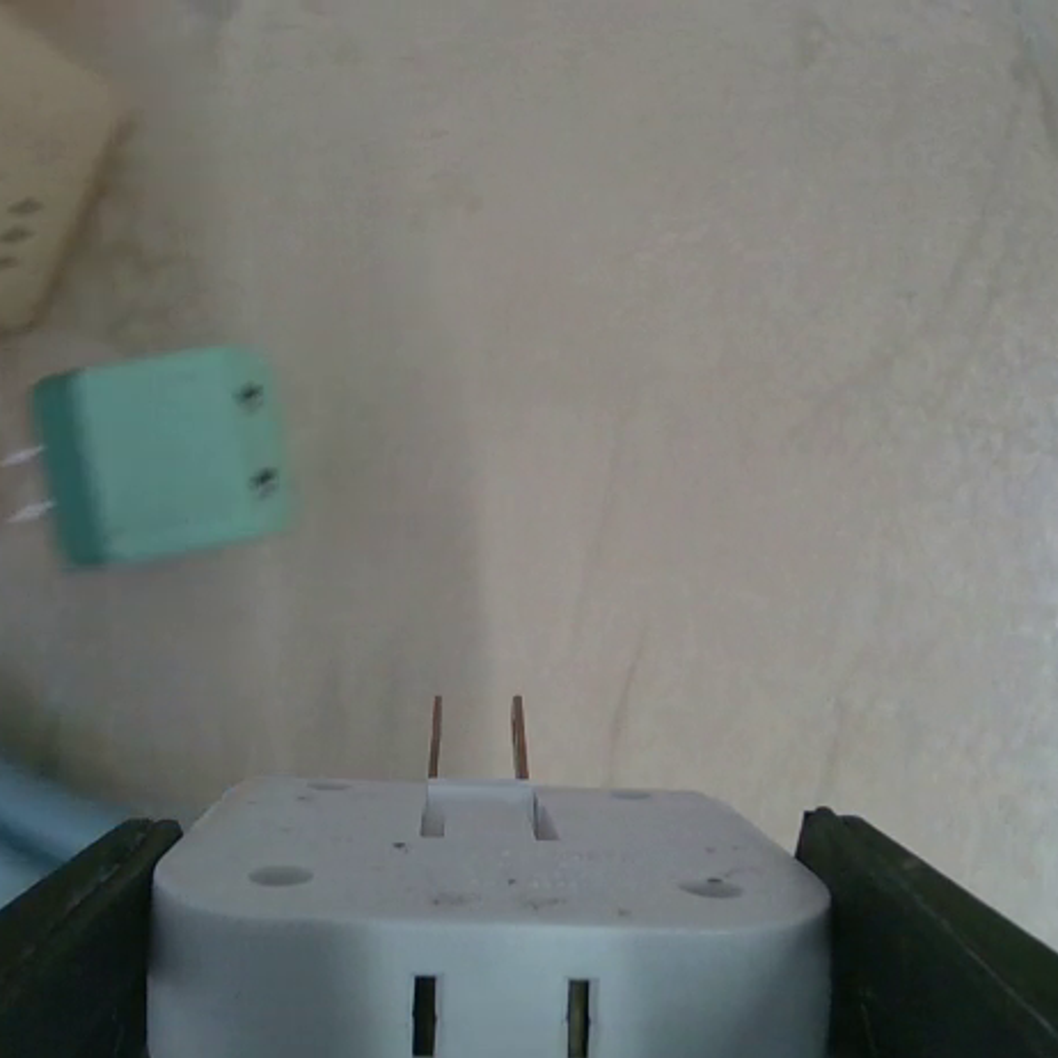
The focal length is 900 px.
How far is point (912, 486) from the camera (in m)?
0.18
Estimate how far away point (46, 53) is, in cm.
16.7
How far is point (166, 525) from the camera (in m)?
0.18
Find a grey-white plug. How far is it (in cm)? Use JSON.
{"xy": [484, 917], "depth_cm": 7.4}
